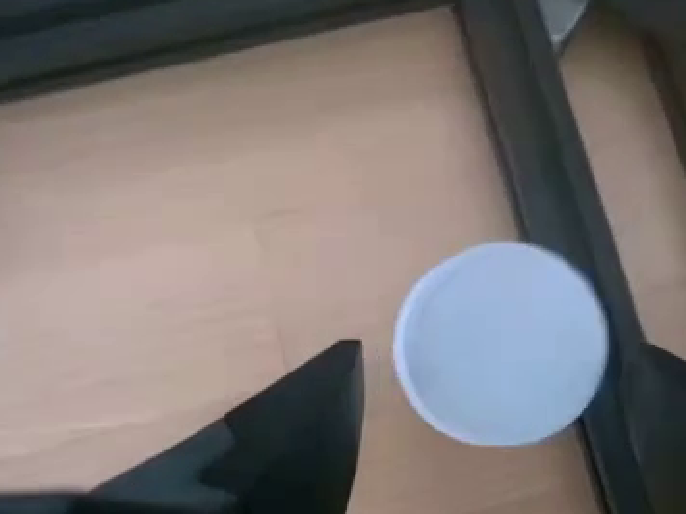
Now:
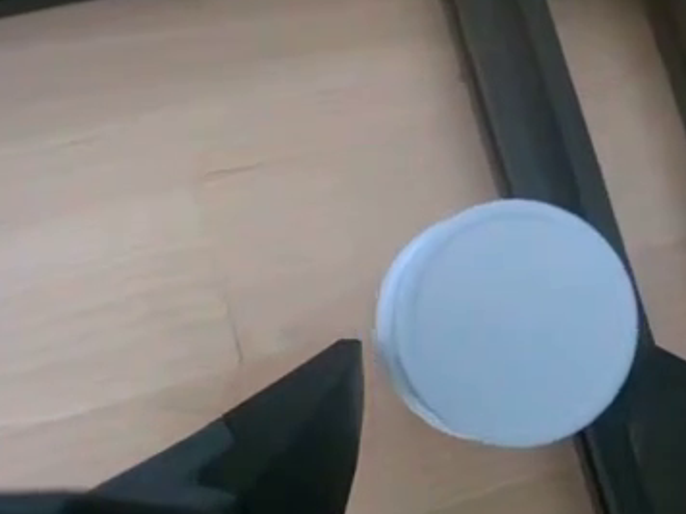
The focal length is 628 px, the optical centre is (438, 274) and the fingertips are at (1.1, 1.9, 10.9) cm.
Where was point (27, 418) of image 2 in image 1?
[105, 423]
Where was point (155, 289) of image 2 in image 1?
[217, 316]
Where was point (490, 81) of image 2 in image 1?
[509, 135]
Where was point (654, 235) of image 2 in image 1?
[657, 273]
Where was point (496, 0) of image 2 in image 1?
[515, 67]
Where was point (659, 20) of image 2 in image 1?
[663, 81]
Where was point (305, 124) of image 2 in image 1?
[350, 173]
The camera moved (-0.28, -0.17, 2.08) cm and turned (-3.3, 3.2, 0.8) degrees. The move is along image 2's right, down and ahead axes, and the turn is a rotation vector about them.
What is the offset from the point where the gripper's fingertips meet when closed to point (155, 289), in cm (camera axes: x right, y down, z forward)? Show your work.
In image 1: (217, 316)
Lens distortion: small
With the camera's turn undone = (217, 316) rotated by (3.3, -3.2, -0.8) degrees = (178, 284)
Shift in x = 178 - 155 = 23 px
Pixels from centre = 178 - 438 = -260 px
Depth = (focal length * move right - pixels from centre * move ahead) / shift = (628 * (-0.28) - (-260) * 2.08) / 23 = (-175.84 - (-540.8)) / 23 = 364.96 / 23 = 15.9 cm
Right of the camera = (x - centre x) * depth / focal length = (155 - 438) * 15.9 / 628 = -7.2 cm
Down from the camera = (y - centre y) * depth / focal length = (289 - 274) * 15.9 / 628 = 0.4 cm
From the fingertips = (right, down, depth) - fingertips = (-7.2, 0.4, 15.9) - (1.1, 1.9, 10.9) = (-8.3, -1.5, 5.0) cm
Between the fingers? no
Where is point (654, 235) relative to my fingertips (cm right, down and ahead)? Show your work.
In image 1: (657, 273)
Lens distortion: small
With the camera's turn undone = (657, 273) rotated by (3.3, -3.2, -0.8) degrees = (618, 234)
Shift in x = 618 - 654 = -36 px
Pixels from centre = 618 - 438 = 180 px
Depth = (focal length * move right - pixels from centre * move ahead) / shift = (628 * (-0.28) - 180 * 2.08) / (-36) = (-175.84 - 374.4) / (-36) = -550.24 / (-36) = 15.3 cm
Right of the camera = (x - centre x) * depth / focal length = (654 - 438) * 15.3 / 628 = 5.3 cm
Down from the camera = (y - centre y) * depth / focal length = (235 - 274) * 15.3 / 628 = -1.0 cm
From the fingertips = (right, down, depth) - fingertips = (5.3, -1.0, 15.3) - (1.1, 1.9, 10.9) = (4.2, -2.9, 4.4) cm
Between the fingers? no
